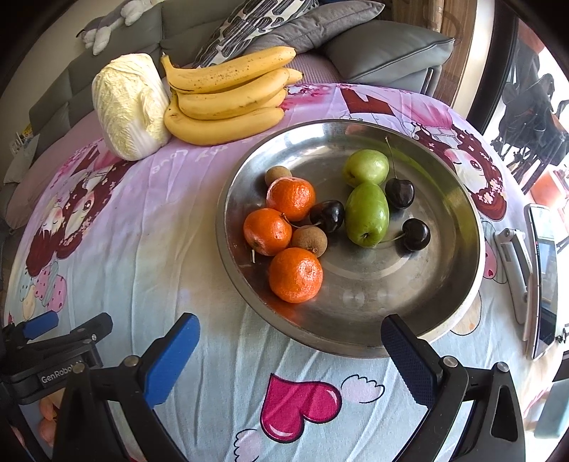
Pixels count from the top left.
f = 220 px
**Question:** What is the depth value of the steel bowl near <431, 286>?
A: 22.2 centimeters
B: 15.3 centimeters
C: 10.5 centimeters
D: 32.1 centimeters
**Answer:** B: 15.3 centimeters

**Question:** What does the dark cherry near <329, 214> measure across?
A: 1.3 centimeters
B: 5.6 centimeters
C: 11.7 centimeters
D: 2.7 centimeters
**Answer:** D: 2.7 centimeters

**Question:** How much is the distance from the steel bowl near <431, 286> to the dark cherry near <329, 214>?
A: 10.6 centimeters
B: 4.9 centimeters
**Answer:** A: 10.6 centimeters

